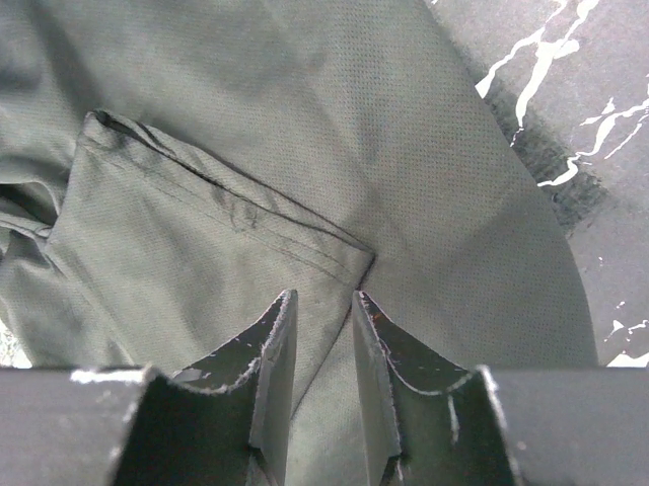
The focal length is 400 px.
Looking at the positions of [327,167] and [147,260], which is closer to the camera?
[327,167]

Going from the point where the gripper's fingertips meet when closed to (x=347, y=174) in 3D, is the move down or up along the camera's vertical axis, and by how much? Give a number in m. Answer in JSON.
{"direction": "up", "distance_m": 0.051}

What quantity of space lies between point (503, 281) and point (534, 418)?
0.489 ft

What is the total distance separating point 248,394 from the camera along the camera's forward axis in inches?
2.38

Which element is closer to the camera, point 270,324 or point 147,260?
point 270,324

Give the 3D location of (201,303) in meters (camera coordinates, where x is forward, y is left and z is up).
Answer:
(0.206, 0.066, -0.029)

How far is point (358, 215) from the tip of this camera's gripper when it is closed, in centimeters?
4.5

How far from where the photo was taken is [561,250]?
160 millimetres

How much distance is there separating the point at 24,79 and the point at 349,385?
0.731 feet

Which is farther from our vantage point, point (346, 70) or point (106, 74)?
point (106, 74)

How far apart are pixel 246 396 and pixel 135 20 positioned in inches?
7.28

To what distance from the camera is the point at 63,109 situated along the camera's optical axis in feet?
0.639

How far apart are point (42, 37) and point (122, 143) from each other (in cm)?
6.9

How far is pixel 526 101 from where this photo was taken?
5.87 inches

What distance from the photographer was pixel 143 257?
203 millimetres

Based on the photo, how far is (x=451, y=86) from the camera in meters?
0.153

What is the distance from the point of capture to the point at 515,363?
177 mm

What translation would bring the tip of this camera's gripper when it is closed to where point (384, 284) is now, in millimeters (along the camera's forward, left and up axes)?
(32, -27, 3)

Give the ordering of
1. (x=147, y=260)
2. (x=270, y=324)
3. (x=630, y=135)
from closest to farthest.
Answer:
(x=270, y=324) < (x=630, y=135) < (x=147, y=260)

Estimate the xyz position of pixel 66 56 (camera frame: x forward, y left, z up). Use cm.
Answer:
(18.7, 12.5, 9.1)

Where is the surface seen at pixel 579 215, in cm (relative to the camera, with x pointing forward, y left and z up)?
(15.6, -9.9, 1.3)

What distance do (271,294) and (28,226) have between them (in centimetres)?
13.4

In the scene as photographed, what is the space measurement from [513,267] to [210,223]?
0.457ft

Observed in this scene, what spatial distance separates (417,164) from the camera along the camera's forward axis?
0.164 m

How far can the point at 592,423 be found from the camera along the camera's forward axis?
3.1 centimetres

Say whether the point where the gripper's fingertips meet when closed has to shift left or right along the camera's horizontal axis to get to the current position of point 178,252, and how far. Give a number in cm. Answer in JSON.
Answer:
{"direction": "left", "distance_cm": 7.4}

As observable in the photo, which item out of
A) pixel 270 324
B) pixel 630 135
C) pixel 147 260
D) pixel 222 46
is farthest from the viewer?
pixel 147 260
